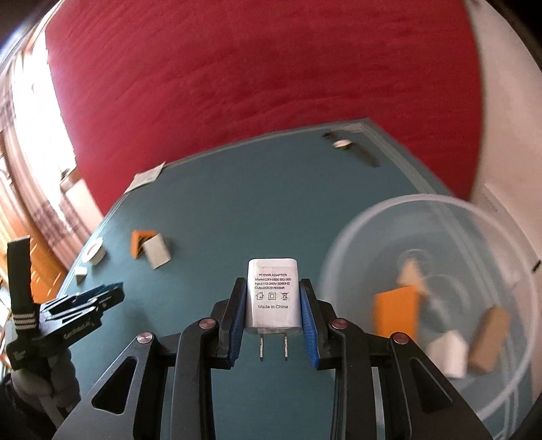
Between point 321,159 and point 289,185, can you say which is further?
point 321,159

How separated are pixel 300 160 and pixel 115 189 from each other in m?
0.798

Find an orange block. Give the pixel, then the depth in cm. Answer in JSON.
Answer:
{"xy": [394, 311], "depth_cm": 11.6}

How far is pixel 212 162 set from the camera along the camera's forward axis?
0.484m

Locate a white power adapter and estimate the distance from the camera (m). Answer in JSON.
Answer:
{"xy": [273, 298], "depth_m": 0.106}

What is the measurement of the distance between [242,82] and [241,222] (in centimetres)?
41.9

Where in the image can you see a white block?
[449, 352]

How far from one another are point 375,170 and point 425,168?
93mm

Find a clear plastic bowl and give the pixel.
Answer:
[440, 209]

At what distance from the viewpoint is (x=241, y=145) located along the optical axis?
520 mm

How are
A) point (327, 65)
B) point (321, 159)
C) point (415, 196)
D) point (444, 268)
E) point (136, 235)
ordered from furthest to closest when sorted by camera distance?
point (327, 65) → point (321, 159) → point (136, 235) → point (415, 196) → point (444, 268)

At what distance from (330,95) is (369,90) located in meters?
0.113

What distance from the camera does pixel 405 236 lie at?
18.6 cm

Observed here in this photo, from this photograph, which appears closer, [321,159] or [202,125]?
[321,159]

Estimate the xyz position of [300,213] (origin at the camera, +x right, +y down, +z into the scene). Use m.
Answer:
(0.036, -0.020, 0.263)

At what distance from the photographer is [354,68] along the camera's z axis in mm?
387

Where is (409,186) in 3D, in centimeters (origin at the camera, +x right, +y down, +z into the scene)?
(19.7, -6.1, 24.7)

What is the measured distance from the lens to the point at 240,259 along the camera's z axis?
0.232 m

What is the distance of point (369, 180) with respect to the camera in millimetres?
278

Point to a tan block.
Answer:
[488,338]

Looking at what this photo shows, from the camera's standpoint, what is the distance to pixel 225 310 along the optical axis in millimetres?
91

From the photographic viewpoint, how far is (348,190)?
10.78 inches
